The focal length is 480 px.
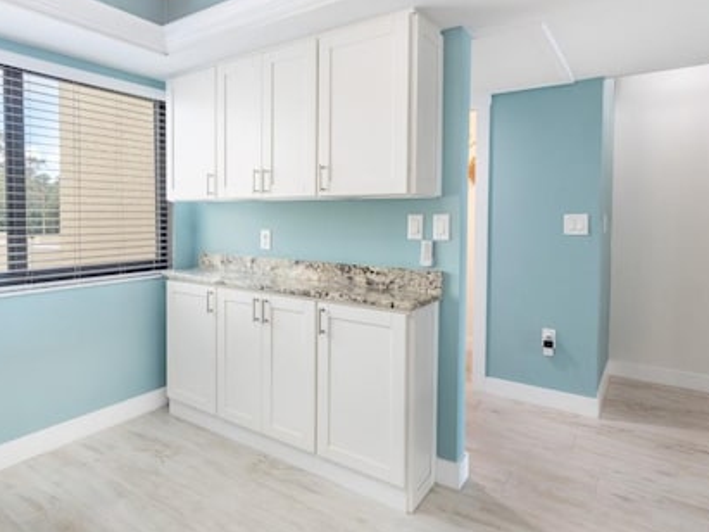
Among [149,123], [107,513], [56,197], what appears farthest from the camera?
[149,123]

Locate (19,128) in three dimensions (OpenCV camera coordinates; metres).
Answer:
(-1.88, -0.77, 2.41)

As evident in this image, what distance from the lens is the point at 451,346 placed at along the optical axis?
2.51 meters

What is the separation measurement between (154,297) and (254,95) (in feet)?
5.11

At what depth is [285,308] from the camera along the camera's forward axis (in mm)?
2510

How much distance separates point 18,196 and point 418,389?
237 cm

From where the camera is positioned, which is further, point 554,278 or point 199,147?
point 554,278

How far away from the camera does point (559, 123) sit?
138 inches

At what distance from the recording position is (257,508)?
7.37ft

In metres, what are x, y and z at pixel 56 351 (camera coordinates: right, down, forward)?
(-1.75, 0.50, 2.61)

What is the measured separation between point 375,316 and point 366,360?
0.21m

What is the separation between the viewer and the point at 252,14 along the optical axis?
221 centimetres

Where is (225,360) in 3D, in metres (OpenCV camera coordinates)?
(-0.79, 0.56, 2.80)

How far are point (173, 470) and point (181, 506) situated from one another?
33 centimetres

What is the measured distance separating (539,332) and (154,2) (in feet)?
11.0

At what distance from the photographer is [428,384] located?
2.45 metres

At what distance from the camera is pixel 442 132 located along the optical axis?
2436mm

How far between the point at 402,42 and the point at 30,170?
2.13m

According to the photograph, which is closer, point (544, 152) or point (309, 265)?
point (309, 265)

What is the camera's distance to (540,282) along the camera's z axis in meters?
3.65

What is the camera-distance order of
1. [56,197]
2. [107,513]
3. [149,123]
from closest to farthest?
[107,513]
[56,197]
[149,123]

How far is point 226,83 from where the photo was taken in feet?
8.90

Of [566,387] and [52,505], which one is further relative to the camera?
[566,387]
